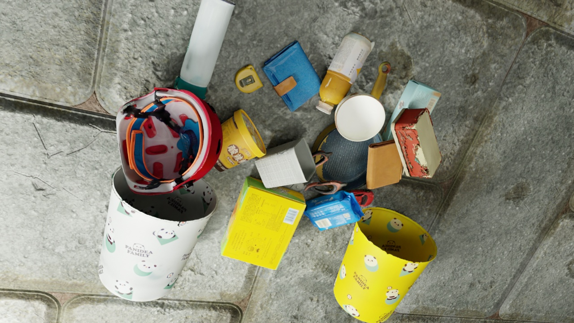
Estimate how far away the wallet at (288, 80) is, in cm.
95.4
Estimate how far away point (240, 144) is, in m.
0.89
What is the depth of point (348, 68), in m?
0.92
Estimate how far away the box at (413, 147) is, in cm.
101.2
